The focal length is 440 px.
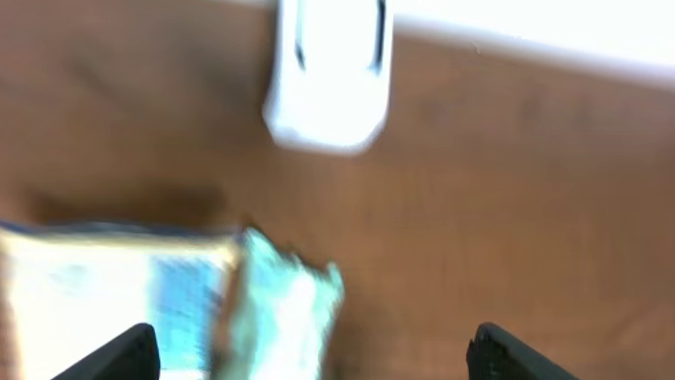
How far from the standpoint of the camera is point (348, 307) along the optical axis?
1.172ft

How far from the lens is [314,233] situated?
0.367 meters

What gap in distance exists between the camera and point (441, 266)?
409 millimetres

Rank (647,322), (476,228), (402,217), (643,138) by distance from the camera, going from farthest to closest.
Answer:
(643,138), (647,322), (476,228), (402,217)

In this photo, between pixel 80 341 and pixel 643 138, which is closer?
pixel 80 341

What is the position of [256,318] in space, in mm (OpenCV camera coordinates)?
(-56, 89, 299)

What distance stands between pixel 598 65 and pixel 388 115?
313 millimetres

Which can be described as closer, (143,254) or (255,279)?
(143,254)

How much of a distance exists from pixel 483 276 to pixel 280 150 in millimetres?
226

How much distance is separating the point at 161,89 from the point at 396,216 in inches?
9.22

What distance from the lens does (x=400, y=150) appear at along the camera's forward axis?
0.437 meters

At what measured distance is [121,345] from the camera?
3.03 inches

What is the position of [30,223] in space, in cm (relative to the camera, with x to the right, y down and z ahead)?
(-21.0, 2.3, 28.4)

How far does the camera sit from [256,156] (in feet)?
1.213

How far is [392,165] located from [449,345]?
0.559ft

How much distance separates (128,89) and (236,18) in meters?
0.128

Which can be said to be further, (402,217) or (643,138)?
(643,138)

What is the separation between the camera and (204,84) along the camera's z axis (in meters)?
0.373

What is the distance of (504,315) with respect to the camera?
0.418m

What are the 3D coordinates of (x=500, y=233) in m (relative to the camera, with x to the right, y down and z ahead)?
(0.164, 0.045, 0.452)

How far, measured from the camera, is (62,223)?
0.958 feet

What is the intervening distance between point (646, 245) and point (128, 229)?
0.570m

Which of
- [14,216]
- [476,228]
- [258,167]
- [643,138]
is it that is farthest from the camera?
[643,138]
